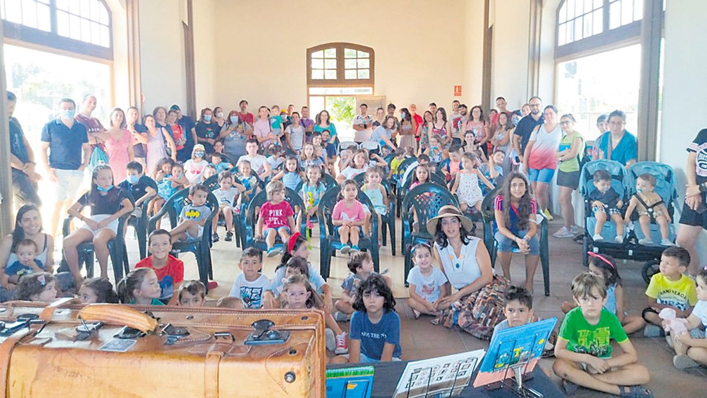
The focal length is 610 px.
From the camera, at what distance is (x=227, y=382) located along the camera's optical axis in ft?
4.03

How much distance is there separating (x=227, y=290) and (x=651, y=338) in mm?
3012

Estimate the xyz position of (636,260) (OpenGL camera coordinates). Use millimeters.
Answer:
(2358, -510, -5055)

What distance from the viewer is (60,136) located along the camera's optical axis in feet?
18.7

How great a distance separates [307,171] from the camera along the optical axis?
6.26 m

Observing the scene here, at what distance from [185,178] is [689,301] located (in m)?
4.99

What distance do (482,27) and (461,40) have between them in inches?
76.7

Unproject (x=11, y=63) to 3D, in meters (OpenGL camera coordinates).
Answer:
(-3.48, 1.37, -6.17)

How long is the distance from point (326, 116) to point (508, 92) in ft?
10.1

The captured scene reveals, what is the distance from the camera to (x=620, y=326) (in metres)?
3.07

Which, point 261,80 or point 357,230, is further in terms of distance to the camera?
point 261,80

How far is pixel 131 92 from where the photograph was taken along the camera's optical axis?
834 cm

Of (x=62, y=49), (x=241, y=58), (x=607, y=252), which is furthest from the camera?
(x=241, y=58)

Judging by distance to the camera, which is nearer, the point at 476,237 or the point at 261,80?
the point at 476,237

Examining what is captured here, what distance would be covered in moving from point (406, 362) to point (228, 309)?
2.59 feet

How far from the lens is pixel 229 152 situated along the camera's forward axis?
33.3 feet

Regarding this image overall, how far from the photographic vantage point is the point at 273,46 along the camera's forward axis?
13.7 m

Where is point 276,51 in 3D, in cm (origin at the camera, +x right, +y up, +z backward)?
(-175, 334, -1370)

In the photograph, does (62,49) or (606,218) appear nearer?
(606,218)

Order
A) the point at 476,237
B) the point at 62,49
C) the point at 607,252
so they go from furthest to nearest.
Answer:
the point at 62,49 → the point at 607,252 → the point at 476,237

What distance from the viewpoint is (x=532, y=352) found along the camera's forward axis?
2.07m

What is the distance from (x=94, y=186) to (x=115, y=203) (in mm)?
214

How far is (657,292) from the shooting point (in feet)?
12.9
